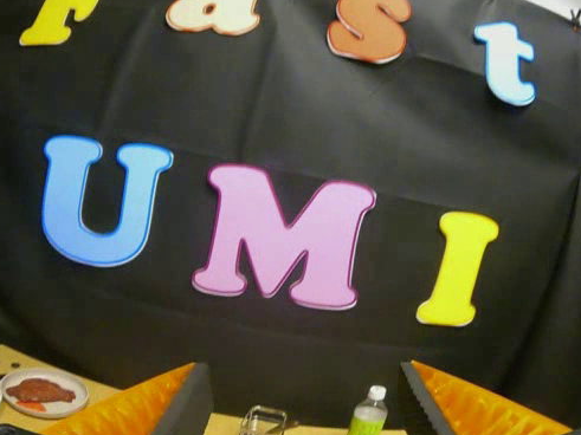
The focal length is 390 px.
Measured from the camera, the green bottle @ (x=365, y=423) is 23.1 in away.
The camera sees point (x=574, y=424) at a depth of 25.7 in.
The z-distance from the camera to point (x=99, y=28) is 31.3 in.
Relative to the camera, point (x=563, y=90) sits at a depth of 33.1 in.
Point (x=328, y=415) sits 31.7 in from the camera.
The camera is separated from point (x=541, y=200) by 32.6 in.
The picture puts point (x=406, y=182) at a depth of 31.9 in.
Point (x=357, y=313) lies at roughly 31.8 in from the camera.
